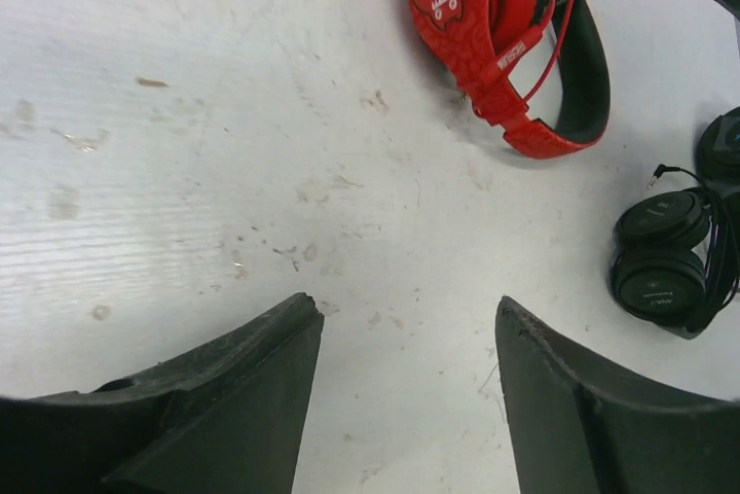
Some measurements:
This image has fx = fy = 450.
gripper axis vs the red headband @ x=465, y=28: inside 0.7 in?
no
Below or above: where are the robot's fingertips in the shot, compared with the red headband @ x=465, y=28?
below
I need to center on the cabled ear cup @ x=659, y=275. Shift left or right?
right
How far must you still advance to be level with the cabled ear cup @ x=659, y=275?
~13.2 cm
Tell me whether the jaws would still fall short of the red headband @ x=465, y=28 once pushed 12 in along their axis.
no
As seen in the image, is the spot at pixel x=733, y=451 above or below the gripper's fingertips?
below
